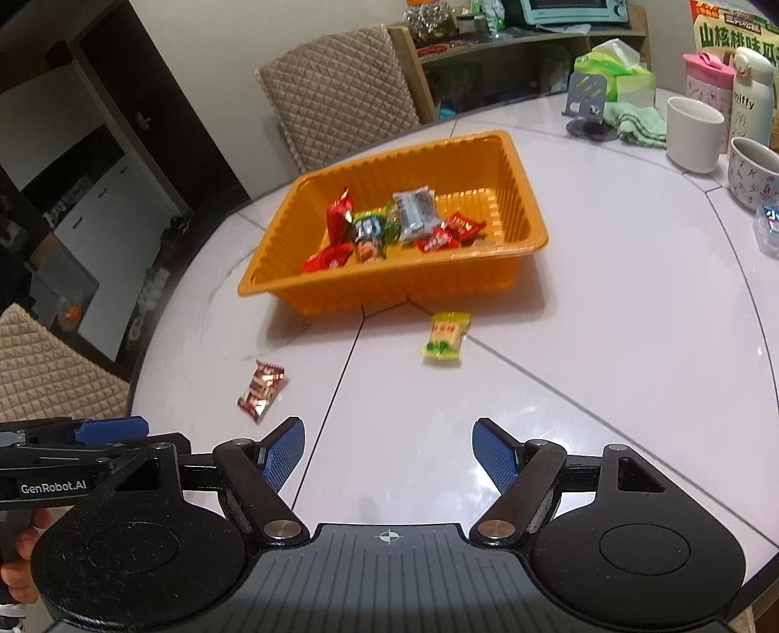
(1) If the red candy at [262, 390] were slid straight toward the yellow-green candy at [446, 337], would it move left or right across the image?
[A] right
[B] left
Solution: [A]
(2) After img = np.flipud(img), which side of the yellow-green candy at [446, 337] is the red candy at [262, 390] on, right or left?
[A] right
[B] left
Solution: [B]
